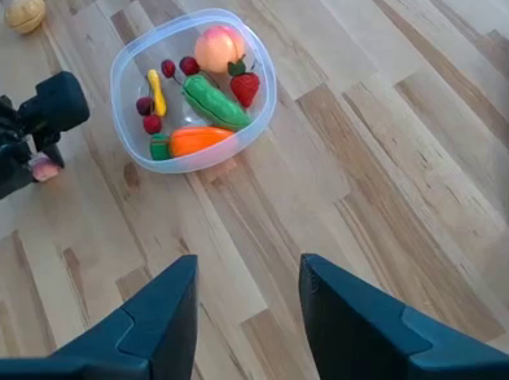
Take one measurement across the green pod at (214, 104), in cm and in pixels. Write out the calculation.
Actual size ≈ 8.0 cm
Edge pixels: (185, 81), (242, 127)
Apparent size = √((242 − 185)² + (127 − 81)²) = 73 px
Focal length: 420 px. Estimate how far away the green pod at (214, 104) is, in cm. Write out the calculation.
Depth = focal length × actual size ÷ apparent size = 420 × 8.0 ÷ 73 = 46.0 cm
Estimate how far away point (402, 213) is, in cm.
40.2
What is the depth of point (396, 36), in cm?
45.4
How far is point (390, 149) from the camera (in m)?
0.422
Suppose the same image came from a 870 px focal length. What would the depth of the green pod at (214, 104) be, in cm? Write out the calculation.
Depth = focal length × actual size ÷ apparent size = 870 × 8.0 ÷ 73 = 95.3 cm
